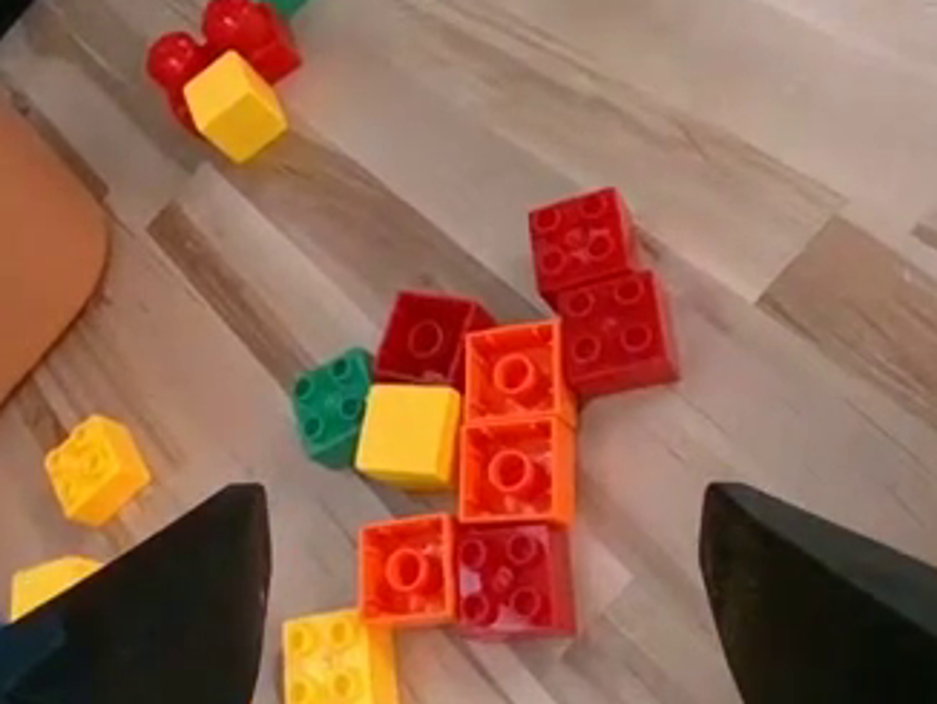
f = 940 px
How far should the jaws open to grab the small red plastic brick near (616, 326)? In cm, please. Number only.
3.3

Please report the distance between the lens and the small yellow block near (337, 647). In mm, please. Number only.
296

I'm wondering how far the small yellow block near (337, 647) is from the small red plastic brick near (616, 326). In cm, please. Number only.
13.5

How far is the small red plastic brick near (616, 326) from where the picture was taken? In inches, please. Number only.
11.6

